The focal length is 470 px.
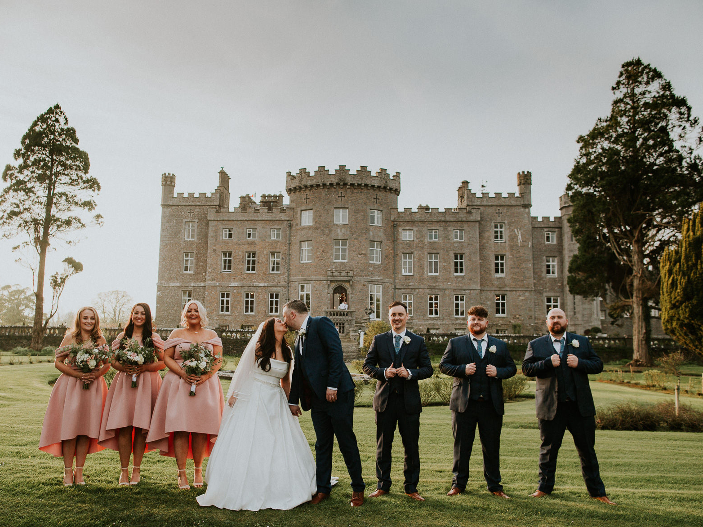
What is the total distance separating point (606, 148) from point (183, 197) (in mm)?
27586

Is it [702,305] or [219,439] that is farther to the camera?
[702,305]

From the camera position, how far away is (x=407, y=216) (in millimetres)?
33588

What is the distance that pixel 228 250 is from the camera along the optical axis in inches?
1328

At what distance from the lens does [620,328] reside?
116 feet

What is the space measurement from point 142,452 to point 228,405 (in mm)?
1348

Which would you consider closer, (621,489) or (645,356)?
(621,489)

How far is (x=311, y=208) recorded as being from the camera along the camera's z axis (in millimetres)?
32594

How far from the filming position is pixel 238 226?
33.9 m

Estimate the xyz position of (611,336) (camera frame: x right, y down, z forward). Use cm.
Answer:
(1481, 418, 2739)

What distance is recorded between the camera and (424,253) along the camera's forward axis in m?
33.4

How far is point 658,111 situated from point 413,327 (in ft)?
59.6

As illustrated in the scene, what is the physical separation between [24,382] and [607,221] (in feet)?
83.8

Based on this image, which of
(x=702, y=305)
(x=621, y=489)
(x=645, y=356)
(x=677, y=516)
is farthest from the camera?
(x=645, y=356)

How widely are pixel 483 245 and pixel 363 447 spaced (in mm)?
28175

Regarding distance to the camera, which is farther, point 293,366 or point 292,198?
point 292,198

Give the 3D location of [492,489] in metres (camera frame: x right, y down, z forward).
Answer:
(1.56, 2.51, 5.29)

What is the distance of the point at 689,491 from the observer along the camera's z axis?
225 inches

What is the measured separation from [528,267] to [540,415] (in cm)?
3010

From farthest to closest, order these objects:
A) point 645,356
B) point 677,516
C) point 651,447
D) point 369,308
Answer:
1. point 369,308
2. point 645,356
3. point 651,447
4. point 677,516

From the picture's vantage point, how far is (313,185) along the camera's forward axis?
106ft

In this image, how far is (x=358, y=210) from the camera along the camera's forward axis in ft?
105

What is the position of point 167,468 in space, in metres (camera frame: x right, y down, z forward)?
(-2.44, 2.72, 6.21)
